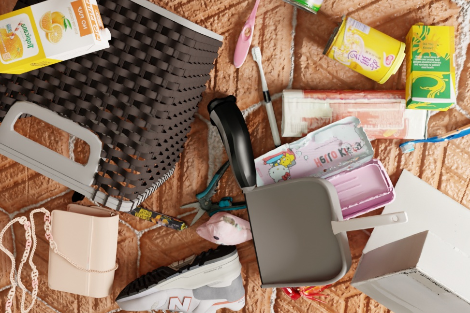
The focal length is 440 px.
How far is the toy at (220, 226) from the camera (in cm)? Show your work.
Endpoints: (205, 222), (251, 239)
Actual size: about 8.4 cm
Size in pixels = sqrt((251 - 205)^2 + (239 - 222)^2) = 49 px
Depth = focal length * actual size / size in pixels = 440 * 8.4 / 49 = 75.4 cm
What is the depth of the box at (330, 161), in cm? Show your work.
Endpoints: (257, 186), (367, 136)
Actual size: about 19.4 cm
Size in pixels = sqrt((367 - 257)^2 + (186 - 136)^2) = 121 px
Depth = focal length * actual size / size in pixels = 440 * 19.4 / 121 = 70.5 cm
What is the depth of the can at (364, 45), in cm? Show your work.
Endpoints: (331, 34), (398, 68)
Actual size: about 11.2 cm
Size in pixels = sqrt((398 - 331)^2 + (68 - 34)^2) = 75 px
Depth = focal length * actual size / size in pixels = 440 * 11.2 / 75 = 65.7 cm
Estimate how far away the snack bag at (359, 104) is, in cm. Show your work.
Endpoints: (282, 114), (428, 115)
Actual size: about 23.0 cm
Size in pixels = sqrt((428 - 282)^2 + (115 - 114)^2) = 146 px
Depth = focal length * actual size / size in pixels = 440 * 23.0 / 146 = 69.3 cm
